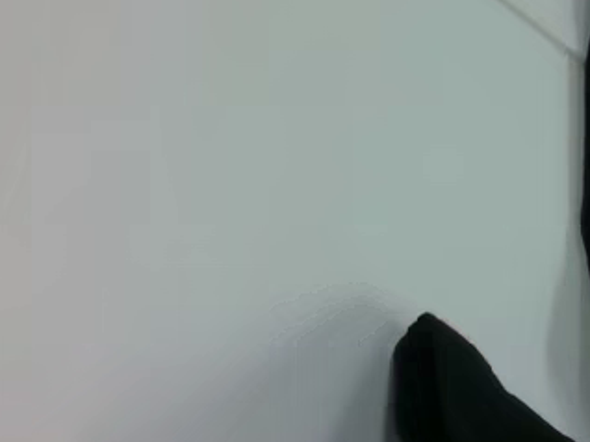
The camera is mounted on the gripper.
Query: How distant is the surface at (563, 177) from the surface at (52, 439)?
Result: 0.180 m
Query: Along the viewing direction, how far away is the surface at (52, 439)?
Result: 0.196 m
Query: What's the depth to the surface at (64, 208)?
Result: 0.219 m
